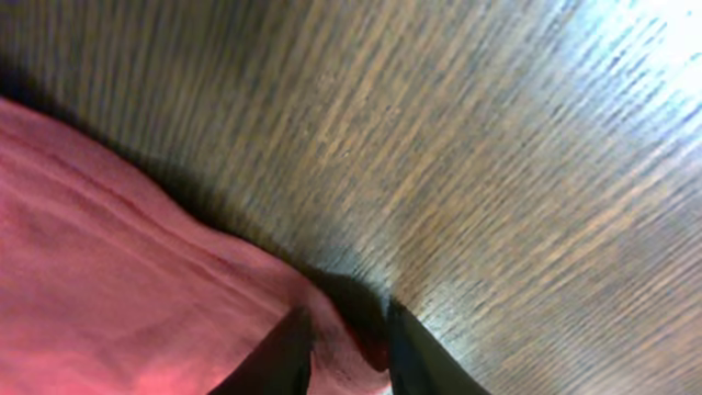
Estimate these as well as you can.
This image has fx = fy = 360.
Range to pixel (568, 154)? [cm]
6.9
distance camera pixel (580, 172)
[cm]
7.0
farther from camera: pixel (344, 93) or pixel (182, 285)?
pixel (182, 285)
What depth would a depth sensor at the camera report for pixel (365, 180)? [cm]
7.8
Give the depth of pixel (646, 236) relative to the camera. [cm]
7.5
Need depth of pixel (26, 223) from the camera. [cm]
8.7
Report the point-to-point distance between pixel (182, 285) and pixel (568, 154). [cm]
9.5
